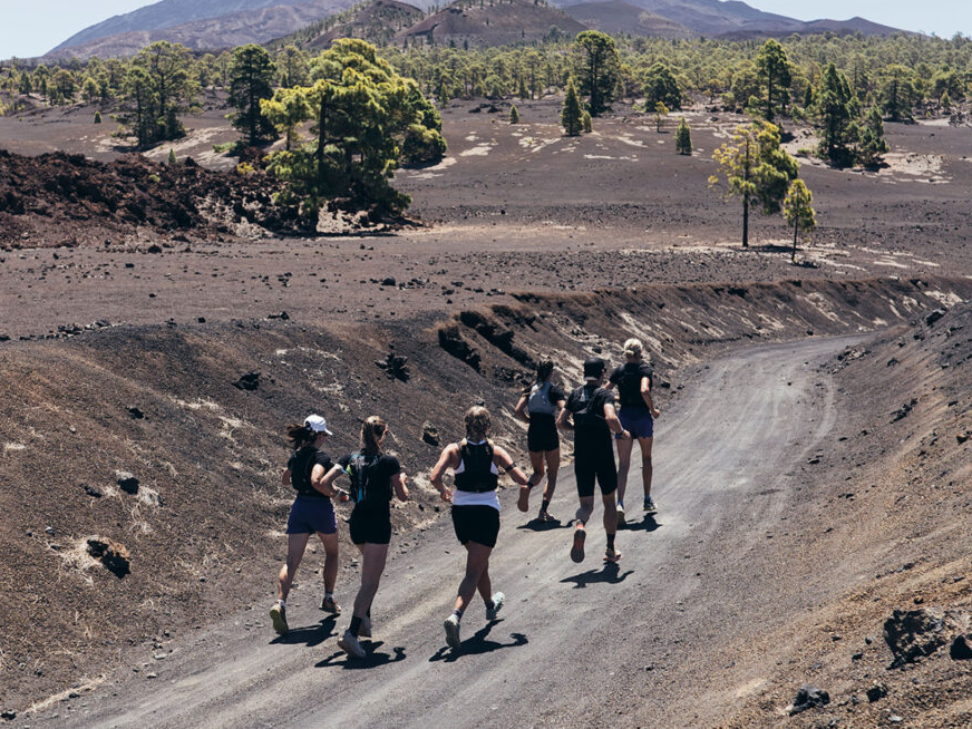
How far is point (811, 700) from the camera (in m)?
7.43
